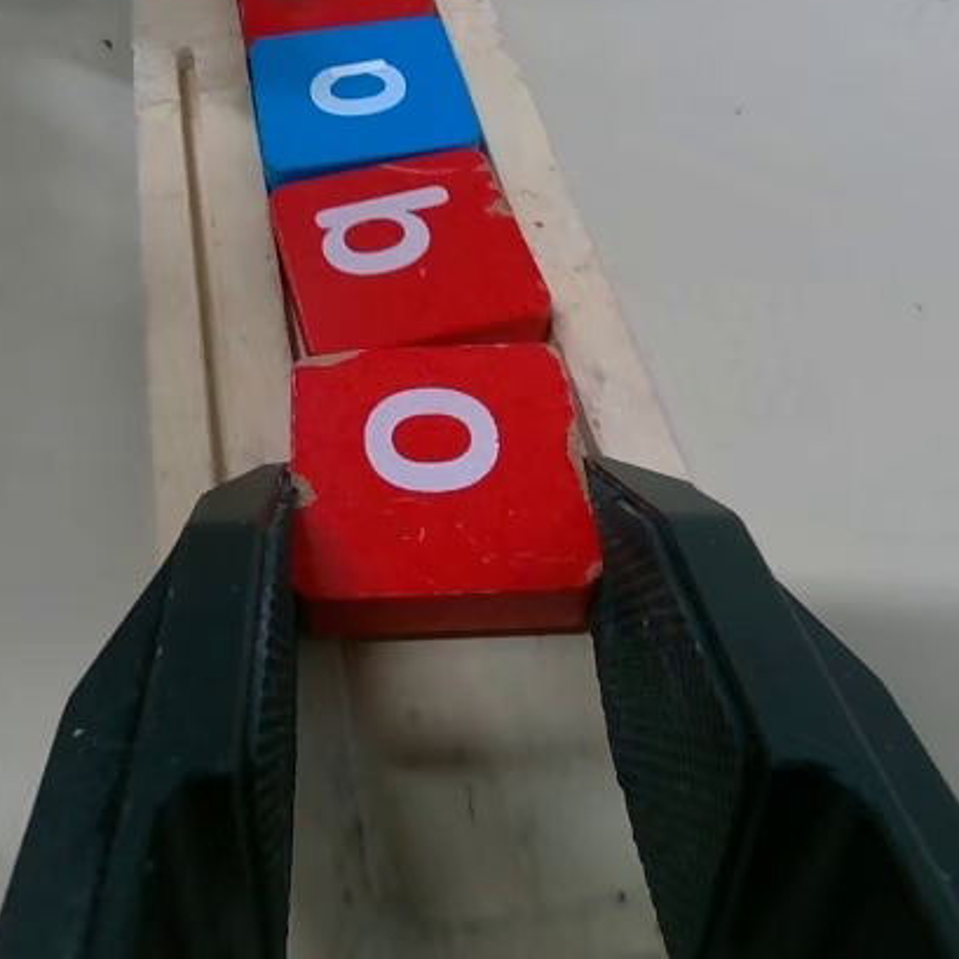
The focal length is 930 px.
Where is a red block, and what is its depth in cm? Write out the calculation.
Pixel: (444, 514)
Opposite edges: (439, 347), (450, 635)
Apparent size = sqrt((450 - 439)**2 + (635 - 347)**2) = 288 px
Actual size ~ 3.1 cm
Distance = focal length * actual size / apparent size = 930 * 3.1 / 288 = 10.0 cm
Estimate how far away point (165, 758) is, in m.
0.06
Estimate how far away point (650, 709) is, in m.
0.08
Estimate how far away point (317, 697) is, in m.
0.10
